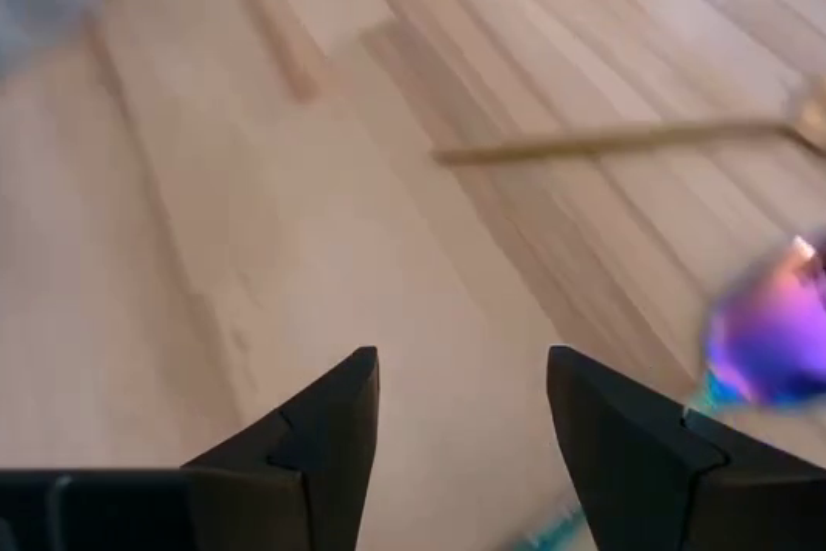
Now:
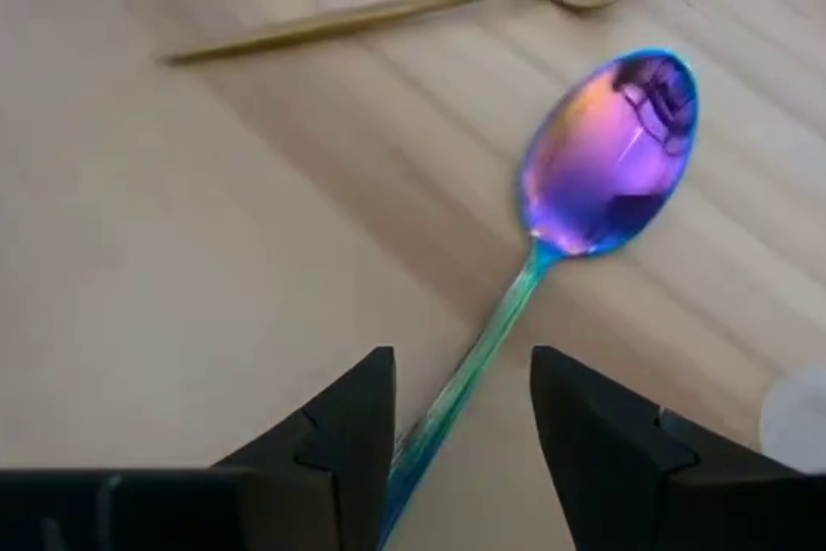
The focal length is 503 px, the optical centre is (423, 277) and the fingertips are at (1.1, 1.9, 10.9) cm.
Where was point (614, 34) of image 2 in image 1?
out of view
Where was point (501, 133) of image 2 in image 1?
[705, 267]
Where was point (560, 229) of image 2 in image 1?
[740, 375]
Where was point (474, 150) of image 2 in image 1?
[673, 278]
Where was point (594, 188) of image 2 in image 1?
[777, 355]
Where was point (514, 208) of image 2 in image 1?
[698, 337]
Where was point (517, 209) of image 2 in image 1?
[700, 339]
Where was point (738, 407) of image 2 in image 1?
out of view
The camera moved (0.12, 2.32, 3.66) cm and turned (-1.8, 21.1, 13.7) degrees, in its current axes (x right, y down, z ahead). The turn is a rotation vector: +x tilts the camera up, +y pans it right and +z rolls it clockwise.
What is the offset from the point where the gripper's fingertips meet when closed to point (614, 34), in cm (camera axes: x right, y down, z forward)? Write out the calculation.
In image 1: out of view, so can't triangulate
Depth by eye ≈ 19.3 cm
Right of the camera = (x - centre x) * depth / focal length = (614 - 423) * 19.3 / 503 = 7.3 cm
Down from the camera = (y - centre y) * depth / focal length = (34 - 277) * 19.3 / 503 = -9.3 cm
Offset = (right, down, depth) - fingertips = (7.3, -9.3, 19.3) - (1.1, 1.9, 10.9) = (6.2, -11.2, 8.4) cm
Would the fingertips close on that exact spot? no
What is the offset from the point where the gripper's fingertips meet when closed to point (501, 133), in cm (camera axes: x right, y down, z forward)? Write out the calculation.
In image 1: (705, 267)
Lens distortion: small
With the camera's turn undone = (705, 267) rotated by (1.8, -21.1, -13.7) degrees = (487, 215)
Parallax in y = 215 - 133 = 82 px
Pixels from centre = 215 - 277 = -62 px
Depth = (focal length * move down - pixels from centre * move ahead) / parallax = (503 * 2.32 - (-62) * 3.66) / 82 = (1166.96 - (-226.92)) / 82 = 1393.88 / 82 = 17.0 cm
Right of the camera = (x - centre x) * depth / focal length = (501 - 423) * 17.0 / 503 = 2.6 cm
Down from the camera = (y - centre y) * depth / focal length = (133 - 277) * 17.0 / 503 = -4.9 cm
Offset = (right, down, depth) - fingertips = (2.6, -4.9, 17.0) - (1.1, 1.9, 10.9) = (1.5, -6.8, 6.1) cm
Would the fingertips close on that exact spot? no
